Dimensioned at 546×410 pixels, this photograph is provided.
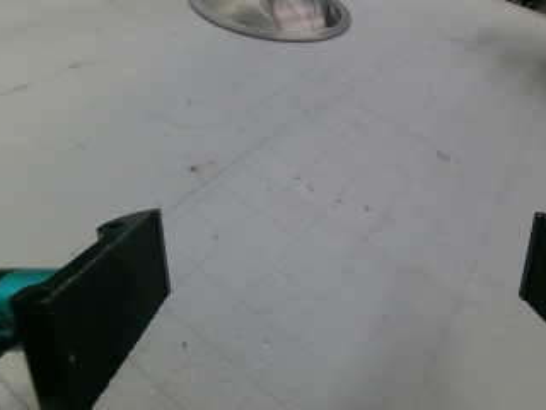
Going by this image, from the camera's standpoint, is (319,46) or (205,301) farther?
(319,46)

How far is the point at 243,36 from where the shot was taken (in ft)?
0.968

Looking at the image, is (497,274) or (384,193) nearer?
(497,274)

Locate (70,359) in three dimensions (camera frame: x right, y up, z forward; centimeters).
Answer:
(-3.2, -2.5, 6.2)

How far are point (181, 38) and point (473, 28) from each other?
0.306 m

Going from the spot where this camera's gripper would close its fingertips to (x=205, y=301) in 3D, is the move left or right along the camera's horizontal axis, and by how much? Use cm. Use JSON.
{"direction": "left", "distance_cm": 4.5}

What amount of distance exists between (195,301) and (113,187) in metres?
0.071

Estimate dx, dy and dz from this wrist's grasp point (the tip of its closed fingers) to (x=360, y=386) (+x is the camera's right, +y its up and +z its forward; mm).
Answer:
(10, -55, 12)

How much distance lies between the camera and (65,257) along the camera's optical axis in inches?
5.85

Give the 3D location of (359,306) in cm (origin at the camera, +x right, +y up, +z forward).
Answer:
(3.4, -4.0, 14.4)

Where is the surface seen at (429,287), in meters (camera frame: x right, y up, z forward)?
(0.067, -0.036, 0.153)

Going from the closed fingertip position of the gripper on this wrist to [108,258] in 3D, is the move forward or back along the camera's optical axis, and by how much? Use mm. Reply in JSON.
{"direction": "back", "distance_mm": 40}

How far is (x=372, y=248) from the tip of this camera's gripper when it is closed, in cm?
6.0

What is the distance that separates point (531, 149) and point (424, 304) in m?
0.162

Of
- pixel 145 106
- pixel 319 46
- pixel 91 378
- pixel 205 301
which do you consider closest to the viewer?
pixel 91 378

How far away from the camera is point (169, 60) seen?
0.257m

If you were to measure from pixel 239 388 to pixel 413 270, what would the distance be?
0.087 m

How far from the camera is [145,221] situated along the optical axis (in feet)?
0.289

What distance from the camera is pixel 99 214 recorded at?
0.538 feet

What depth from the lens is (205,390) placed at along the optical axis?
12.0cm

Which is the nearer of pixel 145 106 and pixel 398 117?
pixel 145 106

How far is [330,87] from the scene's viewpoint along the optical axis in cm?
25.7

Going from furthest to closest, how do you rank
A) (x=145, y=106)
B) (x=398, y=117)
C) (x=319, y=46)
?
1. (x=319, y=46)
2. (x=398, y=117)
3. (x=145, y=106)

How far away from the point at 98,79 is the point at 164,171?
0.093 meters

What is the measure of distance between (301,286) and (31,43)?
0.238m

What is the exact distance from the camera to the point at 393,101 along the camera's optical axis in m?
0.254

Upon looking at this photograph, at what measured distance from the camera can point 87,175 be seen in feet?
0.586
